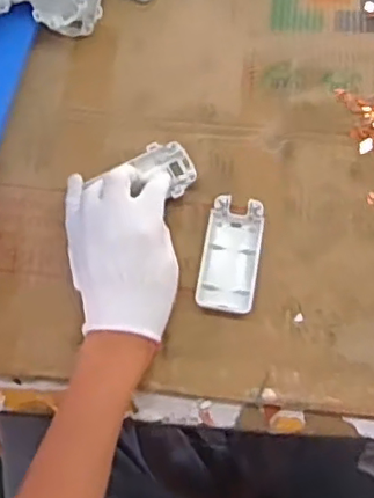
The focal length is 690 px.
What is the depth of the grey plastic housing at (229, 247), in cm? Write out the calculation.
Endpoints: (252, 198), (233, 314)
True size ≈ 9.9 cm
Size in pixels = √((252 - 233)² + (314 - 198)²) = 118 px
Depth = focal length × true size / size in pixels = 690 × 9.9 / 118 = 57.9 cm
